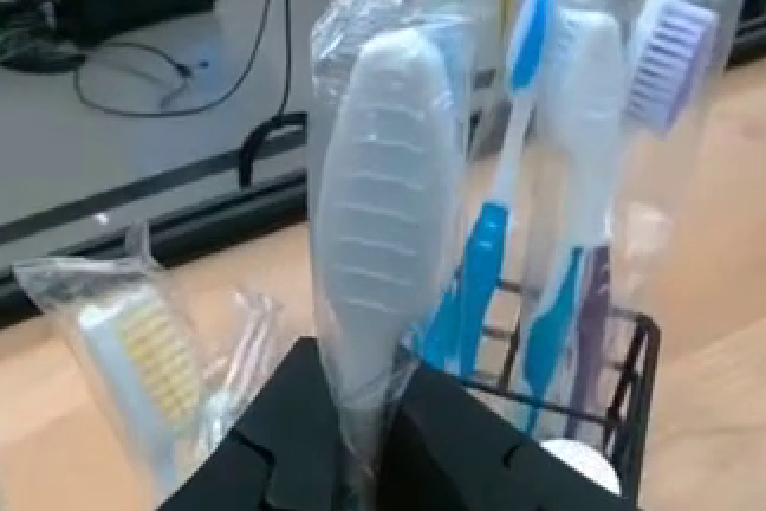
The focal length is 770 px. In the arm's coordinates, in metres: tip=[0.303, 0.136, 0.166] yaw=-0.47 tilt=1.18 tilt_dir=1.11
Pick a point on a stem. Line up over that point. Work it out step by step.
Stem: at (362, 389)
Going straight down, the gripper lands at: (351, 368)
Offset right in the picture ~ 0.000 m
Offset up in the picture ~ -0.017 m
Picture right, in the arm's axes = (cos(yaw), sin(yaw)) = (cos(-0.47), sin(-0.47)) = (0.892, -0.453)
Picture up, in the arm's axes = (-sin(yaw), cos(yaw)) = (0.453, 0.892)
Move = offset right * picture right + offset up * picture up = 0.000 * (0.892, -0.453) + (-0.017) * (0.453, 0.892) = (-0.008, -0.015) m
Goal = tip + move = (0.303, 0.136) + (-0.008, -0.015) = (0.295, 0.121) m
Length of the move = sqrt((-0.008)**2 + (-0.015)**2) = 0.017 m
Lined up before the move (within 0.02 m)? 0.017 < 0.02, so yes
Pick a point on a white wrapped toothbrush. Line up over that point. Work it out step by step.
White wrapped toothbrush: at (369, 183)
Going straight down, the gripper lands at: (351, 368)
Offset right in the picture ~ 0.000 m
Offset up in the picture ~ -0.005 m, ignoring height (the point only appears above the landing spot because of the viewpoint)
Picture right, in the arm's axes = (cos(yaw), sin(yaw)) = (cos(-0.47), sin(-0.47)) = (0.892, -0.453)
Picture up, in the arm's axes = (-sin(yaw), cos(yaw)) = (0.453, 0.892)
Move = offset right * picture right + offset up * picture up = 0.000 * (0.892, -0.453) + (-0.005) * (0.453, 0.892) = (-0.002, -0.004) m
Goal = tip + move = (0.303, 0.136) + (-0.002, -0.004) = (0.301, 0.132) m
Length of the move = sqrt((-0.002)**2 + (-0.004)**2) = 0.004 m
Lined up before the move (within 0.02 m)? 0.004 < 0.02, so yes
